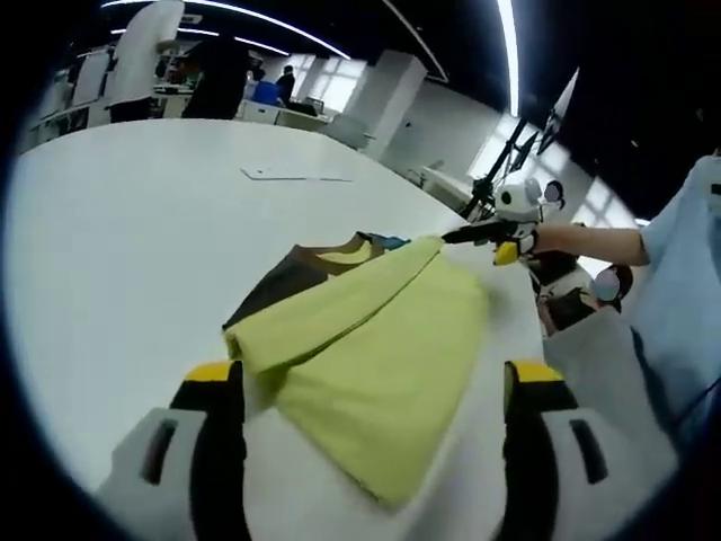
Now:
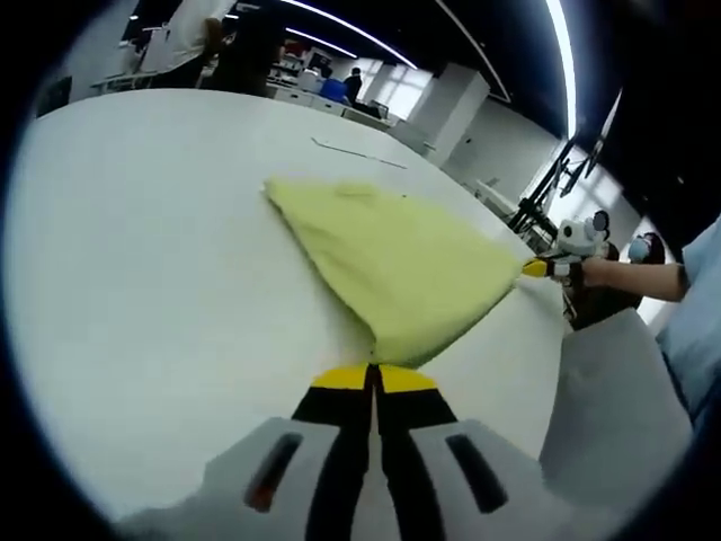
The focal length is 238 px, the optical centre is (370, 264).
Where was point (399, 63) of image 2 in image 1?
[332, 55]
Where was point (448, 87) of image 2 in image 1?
[385, 74]
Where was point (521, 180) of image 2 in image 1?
[466, 158]
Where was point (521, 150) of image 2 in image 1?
[462, 128]
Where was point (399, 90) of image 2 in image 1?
[333, 83]
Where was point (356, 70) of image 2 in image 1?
[288, 68]
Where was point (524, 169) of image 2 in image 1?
[467, 146]
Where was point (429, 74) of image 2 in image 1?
[363, 63]
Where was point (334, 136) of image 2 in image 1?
[267, 158]
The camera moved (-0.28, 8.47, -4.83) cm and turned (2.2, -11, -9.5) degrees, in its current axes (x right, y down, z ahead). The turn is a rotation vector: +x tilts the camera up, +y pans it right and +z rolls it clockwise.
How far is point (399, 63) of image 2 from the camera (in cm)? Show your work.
Same point in image 1: (332, 55)
Lens distortion: too large to triangulate
Depth: about 470.1 cm
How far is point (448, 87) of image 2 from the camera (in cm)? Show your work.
Same point in image 1: (385, 74)
Lens distortion: too large to triangulate
Depth: about 342.9 cm
